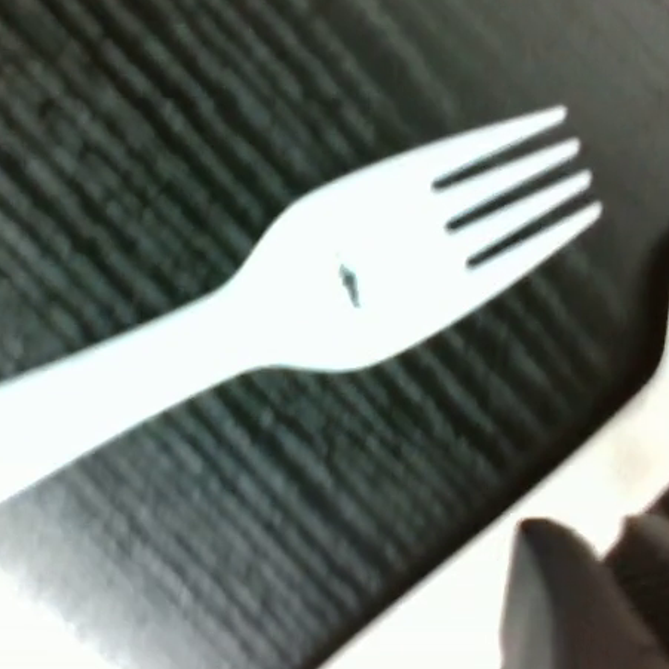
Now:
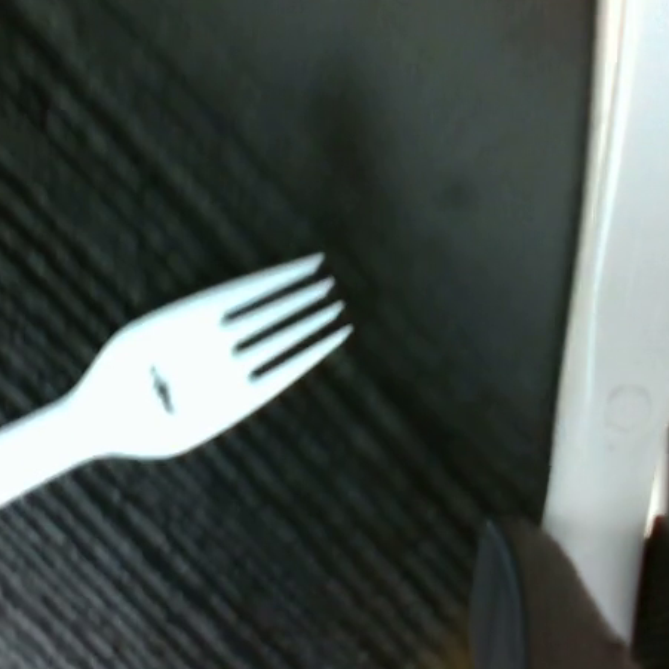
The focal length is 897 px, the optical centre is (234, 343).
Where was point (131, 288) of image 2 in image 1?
[292, 151]
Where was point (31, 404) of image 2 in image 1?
[168, 300]
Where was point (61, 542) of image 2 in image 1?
[199, 469]
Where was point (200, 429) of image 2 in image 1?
[380, 334]
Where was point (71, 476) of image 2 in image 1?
[214, 393]
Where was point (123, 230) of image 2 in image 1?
[285, 72]
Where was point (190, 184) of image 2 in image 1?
[376, 7]
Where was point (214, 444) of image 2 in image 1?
[394, 356]
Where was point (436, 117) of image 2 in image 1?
out of view
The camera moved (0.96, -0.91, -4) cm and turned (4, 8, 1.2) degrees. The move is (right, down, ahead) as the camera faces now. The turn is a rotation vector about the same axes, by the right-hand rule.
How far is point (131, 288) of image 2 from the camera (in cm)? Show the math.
Match in image 1: (292, 151)
Lens distortion: small
With the camera's turn undone = (292, 151) rotated by (-4, -8, -1.2) degrees = (163, 216)
Shift in y = 216 − 288 = -72 px
Pixels from centre = 216 − 343 = -127 px
Depth = (focal length × move down − pixels from centre × move ahead) ÷ shift = (897 × (-0.91) − (-127) × (-4)) ÷ (-72) = (-816.27 − 508) ÷ (-72) = -1324.27 ÷ (-72) = 18.4 cm
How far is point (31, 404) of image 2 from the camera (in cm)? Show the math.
Match in image 1: (168, 300)
Lens distortion: small
With the camera's turn undone = (168, 300) rotated by (-4, -8, -1.2) degrees = (40, 365)
Shift in y = 365 − 404 = -39 px
Pixels from centre = 365 − 343 = 22 px
Depth = (focal length × move down − pixels from centre × move ahead) ÷ shift = (897 × (-0.91) − 22 × (-4)) ÷ (-39) = (-816.27 − (-88)) ÷ (-39) = -728.27 ÷ (-39) = 18.7 cm
